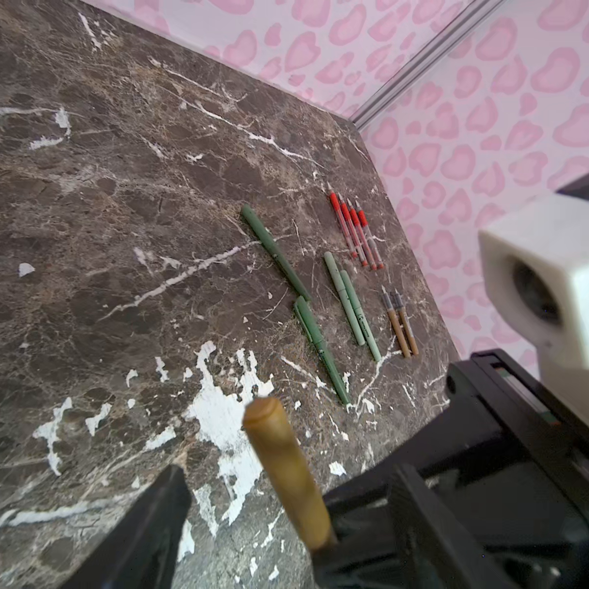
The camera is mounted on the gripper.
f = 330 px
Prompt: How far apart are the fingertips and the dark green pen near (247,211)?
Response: 347 millimetres.

